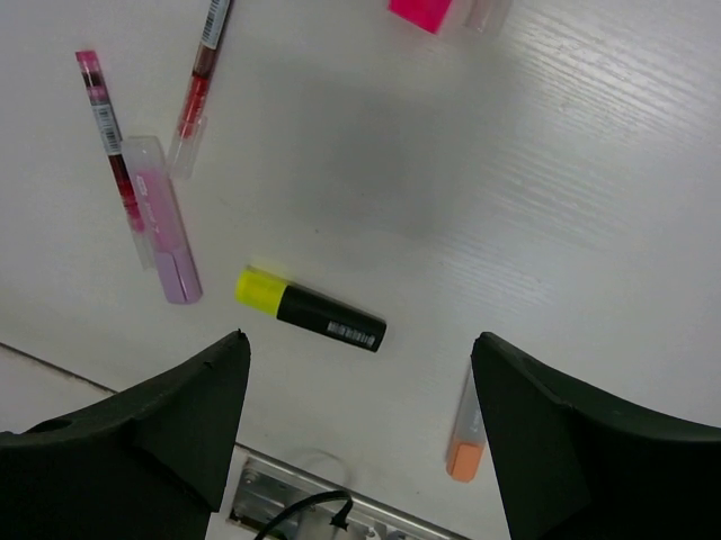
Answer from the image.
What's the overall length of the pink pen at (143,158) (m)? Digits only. 0.115
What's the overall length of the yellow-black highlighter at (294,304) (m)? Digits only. 0.104
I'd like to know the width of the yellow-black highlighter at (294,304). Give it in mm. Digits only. 25
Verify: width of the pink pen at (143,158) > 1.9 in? No.
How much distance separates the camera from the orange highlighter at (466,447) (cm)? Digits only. 32.7
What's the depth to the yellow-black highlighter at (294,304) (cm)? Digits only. 29.8
